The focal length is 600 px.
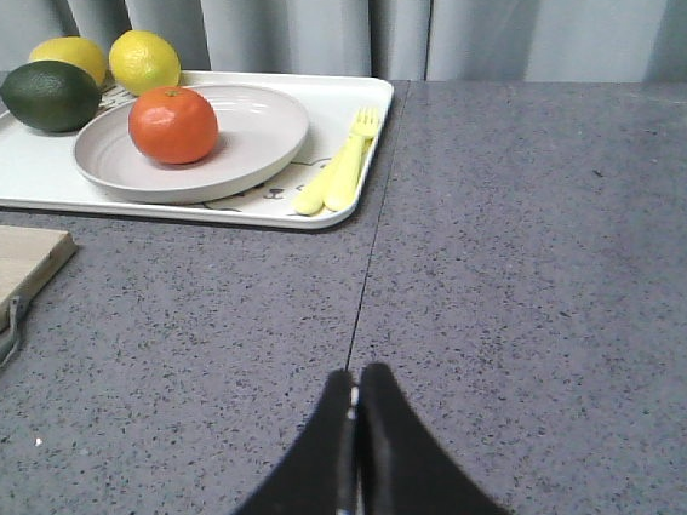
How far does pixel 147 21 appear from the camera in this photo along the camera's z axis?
0.692 m

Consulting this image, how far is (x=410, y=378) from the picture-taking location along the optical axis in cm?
32.4

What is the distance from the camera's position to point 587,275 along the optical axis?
38.3 cm

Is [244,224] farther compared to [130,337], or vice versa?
[244,224]

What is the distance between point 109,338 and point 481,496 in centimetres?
32.9

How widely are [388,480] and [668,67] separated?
2.236ft

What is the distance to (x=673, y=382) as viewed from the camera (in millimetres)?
313

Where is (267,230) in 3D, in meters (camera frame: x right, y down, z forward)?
(-0.057, -0.020, 0.444)

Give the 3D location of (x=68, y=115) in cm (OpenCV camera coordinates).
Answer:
(-25.6, -13.2, 56.3)

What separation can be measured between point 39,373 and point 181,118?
231mm

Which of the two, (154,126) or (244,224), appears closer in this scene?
(244,224)

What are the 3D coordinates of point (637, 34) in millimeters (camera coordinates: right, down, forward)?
(298, -226, 601)

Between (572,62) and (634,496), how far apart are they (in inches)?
19.75

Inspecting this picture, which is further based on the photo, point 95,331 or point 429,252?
point 429,252

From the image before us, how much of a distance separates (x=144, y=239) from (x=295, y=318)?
148mm

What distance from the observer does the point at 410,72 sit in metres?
0.659

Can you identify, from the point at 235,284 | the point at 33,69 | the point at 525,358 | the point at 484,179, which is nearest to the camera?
the point at 525,358

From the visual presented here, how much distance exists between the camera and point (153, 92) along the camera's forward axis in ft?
1.637

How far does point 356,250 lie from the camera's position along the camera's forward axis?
1.370 ft

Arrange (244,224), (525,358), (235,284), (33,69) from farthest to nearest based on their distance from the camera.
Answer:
(33,69), (244,224), (235,284), (525,358)

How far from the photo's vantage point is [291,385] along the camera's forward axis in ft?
1.062

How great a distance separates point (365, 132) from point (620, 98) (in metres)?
0.267

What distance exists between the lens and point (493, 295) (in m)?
0.373
